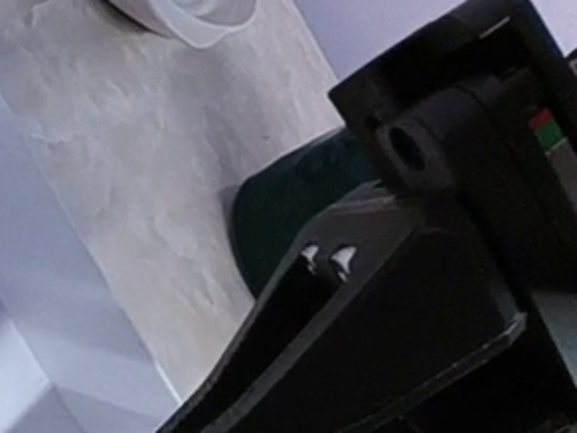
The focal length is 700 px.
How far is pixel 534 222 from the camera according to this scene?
9.3 centimetres

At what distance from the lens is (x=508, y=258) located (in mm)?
93

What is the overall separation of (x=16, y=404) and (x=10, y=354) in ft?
0.045

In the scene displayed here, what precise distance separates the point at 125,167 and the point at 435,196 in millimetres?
180

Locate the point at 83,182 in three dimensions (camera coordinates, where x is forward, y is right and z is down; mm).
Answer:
(233, -70, -11)

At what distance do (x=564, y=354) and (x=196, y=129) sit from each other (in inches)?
9.64

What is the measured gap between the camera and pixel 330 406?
0.097m

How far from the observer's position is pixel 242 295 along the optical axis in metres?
0.298

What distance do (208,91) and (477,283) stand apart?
0.267m

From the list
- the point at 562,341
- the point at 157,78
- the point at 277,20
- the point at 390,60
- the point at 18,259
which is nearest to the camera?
the point at 562,341

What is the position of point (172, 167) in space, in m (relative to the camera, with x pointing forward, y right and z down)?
(0.287, -0.048, -0.021)

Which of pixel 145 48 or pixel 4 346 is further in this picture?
pixel 145 48

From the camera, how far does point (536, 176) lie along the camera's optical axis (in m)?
0.093

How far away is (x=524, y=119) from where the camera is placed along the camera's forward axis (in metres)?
0.093

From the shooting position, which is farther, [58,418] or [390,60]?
[58,418]

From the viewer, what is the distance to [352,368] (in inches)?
3.80

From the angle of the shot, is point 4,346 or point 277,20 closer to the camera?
point 4,346

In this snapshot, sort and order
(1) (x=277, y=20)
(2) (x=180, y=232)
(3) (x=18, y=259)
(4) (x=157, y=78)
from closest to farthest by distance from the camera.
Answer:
(3) (x=18, y=259), (2) (x=180, y=232), (4) (x=157, y=78), (1) (x=277, y=20)

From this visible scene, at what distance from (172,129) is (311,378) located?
21.7 cm

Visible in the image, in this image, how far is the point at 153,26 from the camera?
0.984 feet

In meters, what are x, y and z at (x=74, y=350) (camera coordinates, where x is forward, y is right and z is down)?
(0.180, -0.057, 0.037)

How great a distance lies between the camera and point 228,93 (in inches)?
14.24

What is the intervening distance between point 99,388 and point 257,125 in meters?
0.221
